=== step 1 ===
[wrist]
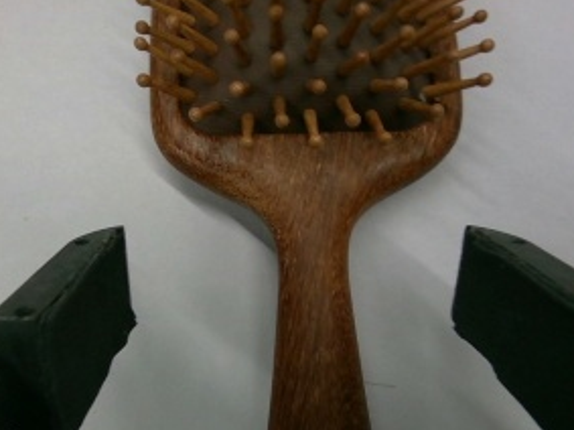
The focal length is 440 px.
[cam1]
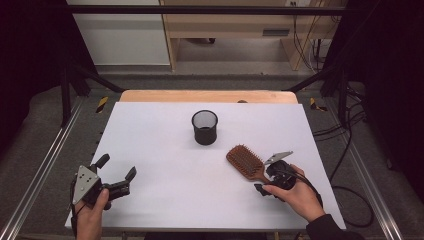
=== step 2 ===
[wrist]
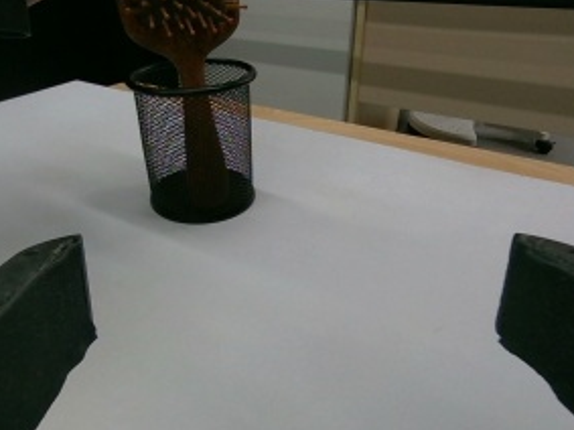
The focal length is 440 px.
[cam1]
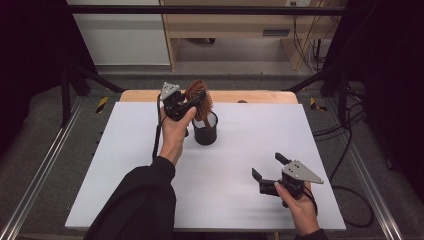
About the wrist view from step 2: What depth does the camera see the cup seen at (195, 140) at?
Estimated at 29.4 cm.
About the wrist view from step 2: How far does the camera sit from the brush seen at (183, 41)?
I'd say 28.4 cm.
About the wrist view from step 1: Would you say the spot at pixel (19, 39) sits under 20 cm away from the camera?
Yes.
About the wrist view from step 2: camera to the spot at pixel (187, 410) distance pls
The spot at pixel (187, 410) sits about 18.9 cm away.
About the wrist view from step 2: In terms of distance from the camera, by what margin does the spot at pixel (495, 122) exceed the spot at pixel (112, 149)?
The spot at pixel (495, 122) is farther by 95.2 cm.
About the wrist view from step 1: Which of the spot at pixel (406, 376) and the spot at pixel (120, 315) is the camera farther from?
The spot at pixel (406, 376).
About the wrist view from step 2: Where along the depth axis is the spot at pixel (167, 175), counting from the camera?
I'd say 30.7 cm.
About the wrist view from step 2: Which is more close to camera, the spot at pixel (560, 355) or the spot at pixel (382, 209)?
The spot at pixel (560, 355) is closer to the camera.
